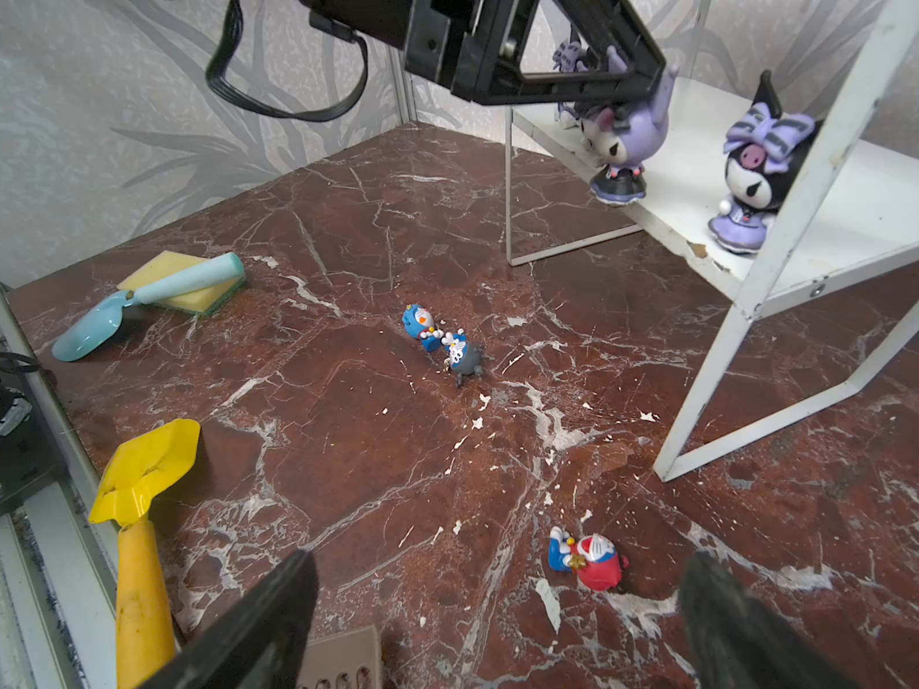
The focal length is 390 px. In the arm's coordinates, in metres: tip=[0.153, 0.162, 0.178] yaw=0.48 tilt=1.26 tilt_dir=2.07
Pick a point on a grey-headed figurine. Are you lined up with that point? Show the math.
Grey-headed figurine: pixel (462, 357)
Spot straight below the gripper: (508, 680)
Error right in the picture ≈ -0.033 m
Error up in the picture ≈ 0.208 m
Picture right, in the arm's axes = (cos(yaw), sin(yaw)) = (cos(0.48), sin(0.48)) = (0.887, 0.462)
Picture up, in the arm's axes = (-sin(yaw), cos(yaw)) = (-0.462, 0.887)
Move = error right · picture right + error up · picture up = -0.033 · (0.887, 0.462) + 0.208 · (-0.462, 0.887) = (-0.125, 0.169) m
Goal = tip + move = (0.153, 0.162) + (-0.125, 0.169) = (0.028, 0.331) m
Distance to move = √((-0.125)² + 0.169²) = 0.210 m
Lined up (within 0.02 m)? 0.210 ≥ 0.02, so no
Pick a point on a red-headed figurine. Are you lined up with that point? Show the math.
Red-headed figurine: pixel (591, 561)
Spot straight below the gripper: (508, 680)
Error right in the picture ≈ 0.052 m
Error up in the picture ≈ 0.048 m
Picture right, in the arm's axes = (cos(yaw), sin(yaw)) = (cos(0.48), sin(0.48)) = (0.887, 0.462)
Picture up, in the arm's axes = (-sin(yaw), cos(yaw)) = (-0.462, 0.887)
Move = error right · picture right + error up · picture up = 0.052 · (0.887, 0.462) + 0.048 · (-0.462, 0.887) = (0.024, 0.067) m
Goal = tip + move = (0.153, 0.162) + (0.024, 0.067) = (0.177, 0.229) m
Distance to move = √(0.024² + 0.067²) = 0.071 m
Lined up (within 0.02 m)? 0.071 ≥ 0.02, so no
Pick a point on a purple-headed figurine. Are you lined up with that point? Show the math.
Purple-headed figurine: pixel (629, 139)
Spot straight below the gripper: (508, 680)
Error right in the picture ≈ 0.069 m
Error up in the picture ≈ 0.165 m
Picture right, in the arm's axes = (cos(yaw), sin(yaw)) = (cos(0.48), sin(0.48)) = (0.887, 0.462)
Picture up, in the arm's axes = (-sin(yaw), cos(yaw)) = (-0.462, 0.887)
Move = error right · picture right + error up · picture up = 0.069 · (0.887, 0.462) + 0.165 · (-0.462, 0.887) = (-0.015, 0.178) m
Goal = tip + move = (0.153, 0.162) + (-0.015, 0.178) = (0.138, 0.340) m
Distance to move = √((-0.015)² + 0.178²) = 0.179 m
Lined up (within 0.02 m)? 0.179 ≥ 0.02, so no
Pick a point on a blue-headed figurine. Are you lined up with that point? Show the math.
Blue-headed figurine: pixel (422, 325)
Spot straight below the gripper: (508, 680)
Error right in the picture ≈ -0.075 m
Error up in the picture ≈ 0.253 m
Picture right, in the arm's axes = (cos(yaw), sin(yaw)) = (cos(0.48), sin(0.48)) = (0.887, 0.462)
Picture up, in the arm's axes = (-sin(yaw), cos(yaw)) = (-0.462, 0.887)
Move = error right · picture right + error up · picture up = -0.075 · (0.887, 0.462) + 0.253 · (-0.462, 0.887) = (-0.183, 0.190) m
Goal = tip + move = (0.153, 0.162) + (-0.183, 0.190) = (-0.030, 0.352) m
Distance to move = √((-0.183)² + 0.190²) = 0.264 m
Lined up (within 0.02 m)? 0.264 ≥ 0.02, so no
